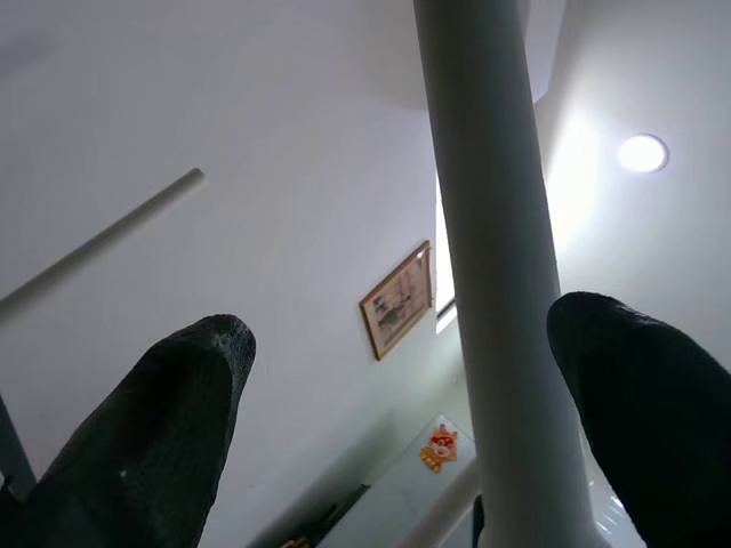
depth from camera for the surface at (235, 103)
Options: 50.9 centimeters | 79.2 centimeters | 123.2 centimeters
79.2 centimeters
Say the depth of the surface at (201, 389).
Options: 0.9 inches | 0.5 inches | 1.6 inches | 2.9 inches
2.9 inches
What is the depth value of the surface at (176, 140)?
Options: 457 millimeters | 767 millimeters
767 millimeters
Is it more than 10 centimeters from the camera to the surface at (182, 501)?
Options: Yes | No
No
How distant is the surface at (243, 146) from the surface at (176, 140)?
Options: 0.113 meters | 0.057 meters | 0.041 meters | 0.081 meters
0.113 meters
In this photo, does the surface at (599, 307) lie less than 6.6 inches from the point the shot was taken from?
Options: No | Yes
Yes
